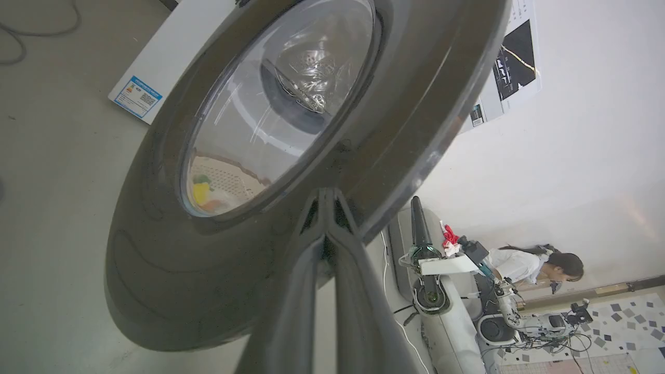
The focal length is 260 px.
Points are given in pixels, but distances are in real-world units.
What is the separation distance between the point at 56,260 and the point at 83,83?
38.4 cm

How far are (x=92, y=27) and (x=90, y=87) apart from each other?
0.17 meters

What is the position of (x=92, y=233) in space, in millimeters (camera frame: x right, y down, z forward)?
(-461, 101, 479)

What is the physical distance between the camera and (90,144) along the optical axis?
0.52 metres

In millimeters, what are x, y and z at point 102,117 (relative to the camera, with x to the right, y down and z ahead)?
(-511, -147, 553)

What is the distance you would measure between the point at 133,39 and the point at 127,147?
32.5cm

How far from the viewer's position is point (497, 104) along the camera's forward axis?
25.63 inches

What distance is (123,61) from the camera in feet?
2.06

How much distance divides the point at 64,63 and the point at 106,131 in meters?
0.17

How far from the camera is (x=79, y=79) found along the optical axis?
535 mm

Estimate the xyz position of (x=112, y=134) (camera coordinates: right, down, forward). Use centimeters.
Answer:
(-49.3, -10.9, 56.2)

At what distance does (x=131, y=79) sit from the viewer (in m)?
0.55

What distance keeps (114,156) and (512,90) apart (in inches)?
38.02

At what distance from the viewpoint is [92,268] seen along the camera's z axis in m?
0.46

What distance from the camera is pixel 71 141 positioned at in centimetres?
49.3

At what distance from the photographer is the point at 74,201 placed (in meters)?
0.47

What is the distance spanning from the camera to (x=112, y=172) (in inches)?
21.26

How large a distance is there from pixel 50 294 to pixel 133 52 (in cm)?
59.8
